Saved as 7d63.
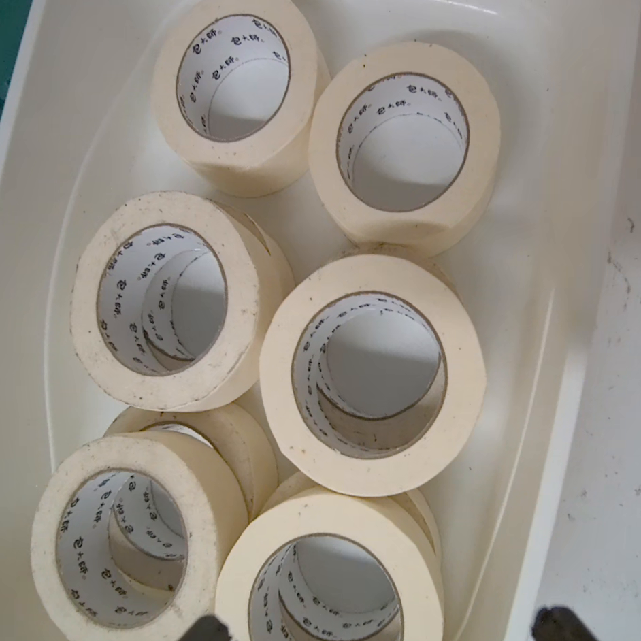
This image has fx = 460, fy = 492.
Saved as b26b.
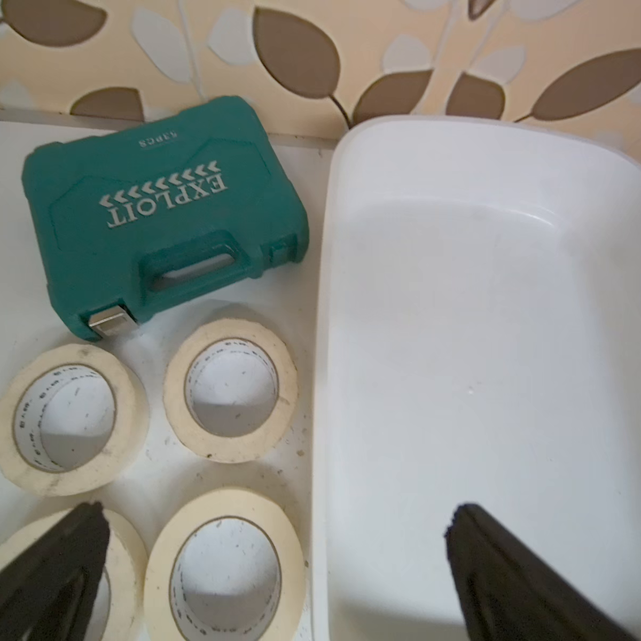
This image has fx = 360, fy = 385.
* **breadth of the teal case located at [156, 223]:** 237 mm
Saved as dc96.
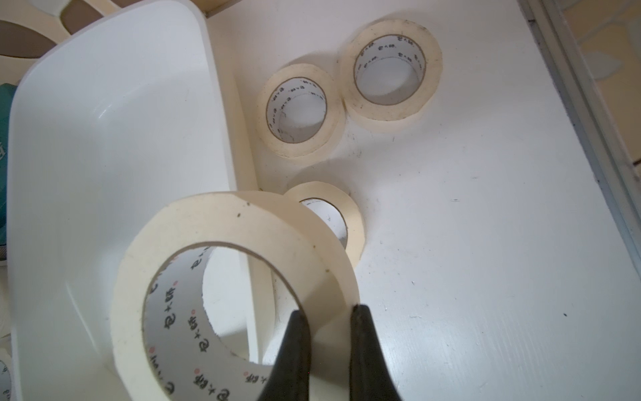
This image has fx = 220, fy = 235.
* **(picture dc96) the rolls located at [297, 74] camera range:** 283 mm
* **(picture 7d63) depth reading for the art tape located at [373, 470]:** 231 mm
